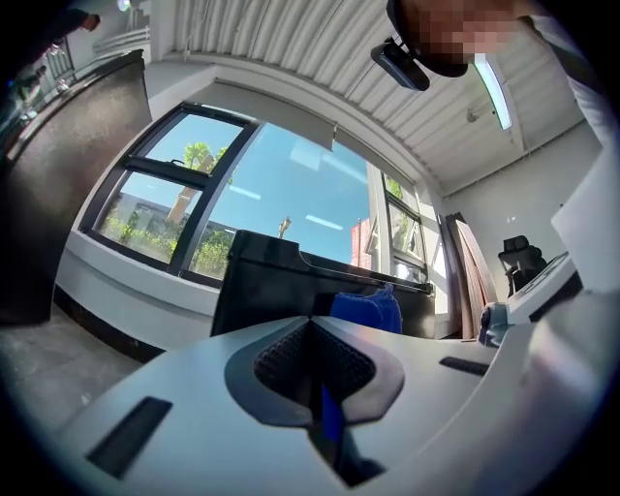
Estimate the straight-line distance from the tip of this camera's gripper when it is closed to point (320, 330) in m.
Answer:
0.017

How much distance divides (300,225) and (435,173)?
3.129 meters

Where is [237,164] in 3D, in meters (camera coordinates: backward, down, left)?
(-1.089, -0.690, 0.603)

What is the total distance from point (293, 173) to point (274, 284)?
1531 millimetres

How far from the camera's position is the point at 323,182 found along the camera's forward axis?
1.607m

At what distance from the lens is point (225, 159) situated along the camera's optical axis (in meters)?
0.944

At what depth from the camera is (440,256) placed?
1631 mm

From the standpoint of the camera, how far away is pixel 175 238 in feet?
2.499

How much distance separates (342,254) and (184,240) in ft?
4.221

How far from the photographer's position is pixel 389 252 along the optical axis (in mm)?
1411

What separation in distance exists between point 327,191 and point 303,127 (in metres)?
0.794

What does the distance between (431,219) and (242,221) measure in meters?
2.570

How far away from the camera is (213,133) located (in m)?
1.037

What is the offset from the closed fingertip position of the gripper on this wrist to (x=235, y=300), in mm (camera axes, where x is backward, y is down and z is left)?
(-2, -5, 70)

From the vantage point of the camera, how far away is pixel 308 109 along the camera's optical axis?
1.519 m

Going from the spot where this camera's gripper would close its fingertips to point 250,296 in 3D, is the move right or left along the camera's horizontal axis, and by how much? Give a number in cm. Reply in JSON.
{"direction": "left", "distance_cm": 5.8}

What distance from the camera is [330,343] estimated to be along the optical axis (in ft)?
0.274

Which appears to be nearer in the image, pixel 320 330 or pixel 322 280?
pixel 320 330

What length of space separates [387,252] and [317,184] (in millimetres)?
1061

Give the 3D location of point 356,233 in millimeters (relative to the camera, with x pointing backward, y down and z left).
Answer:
(-1607, -121, -541)

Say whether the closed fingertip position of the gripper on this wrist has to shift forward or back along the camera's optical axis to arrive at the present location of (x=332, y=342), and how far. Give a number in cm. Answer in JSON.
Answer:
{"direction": "back", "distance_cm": 2.8}

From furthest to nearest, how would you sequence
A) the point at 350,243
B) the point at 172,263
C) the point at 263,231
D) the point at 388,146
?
the point at 388,146, the point at 350,243, the point at 263,231, the point at 172,263

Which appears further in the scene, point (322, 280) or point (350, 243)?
point (350, 243)

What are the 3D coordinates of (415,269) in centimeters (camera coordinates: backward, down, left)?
(-189.6, 38.0, -160.6)

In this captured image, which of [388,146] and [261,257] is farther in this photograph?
[388,146]

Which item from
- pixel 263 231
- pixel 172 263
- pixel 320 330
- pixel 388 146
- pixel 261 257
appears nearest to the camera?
pixel 320 330

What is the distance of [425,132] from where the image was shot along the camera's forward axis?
5.355ft
